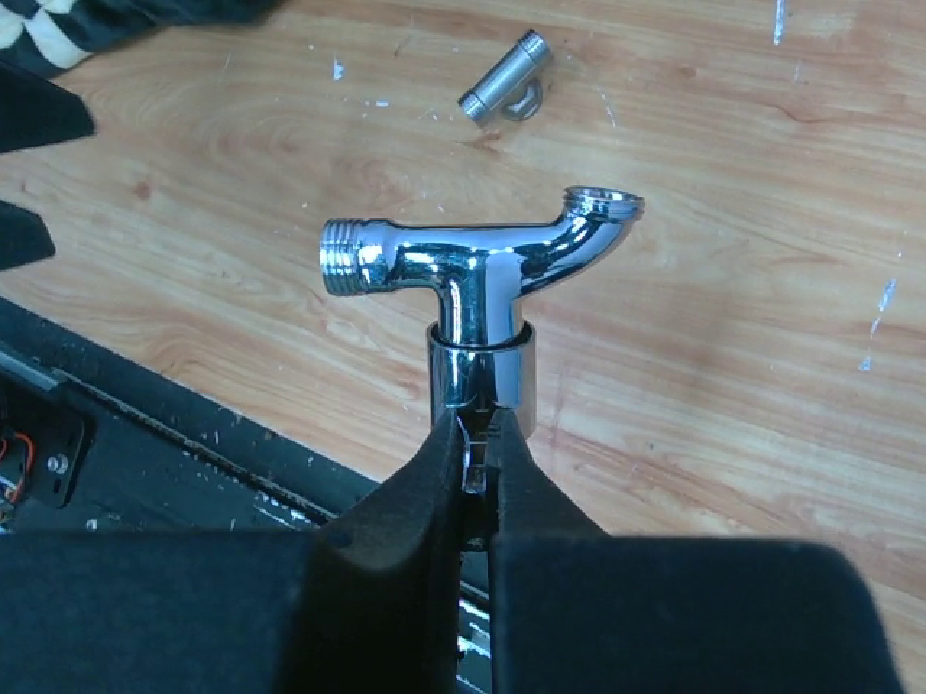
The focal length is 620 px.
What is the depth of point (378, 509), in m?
0.09
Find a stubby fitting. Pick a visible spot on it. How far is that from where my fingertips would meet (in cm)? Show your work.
Where the fingertips would meet: pixel (482, 425), depth ≈ 14.9 cm
Stubby fitting: pixel (507, 93), depth ≈ 31.5 cm
Ahead = object depth - fingertip depth = 31.5 - 14.9 = 16.6 cm
Right of the fingertips ≈ 0.6 cm
Down from the fingertips ≈ -14.7 cm
Total distance = √(ahead² + right² + down²) = √(16.6² + 0.6² + (-14.7)²) = 22.2 cm
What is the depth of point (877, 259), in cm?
27.6
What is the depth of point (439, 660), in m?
0.07
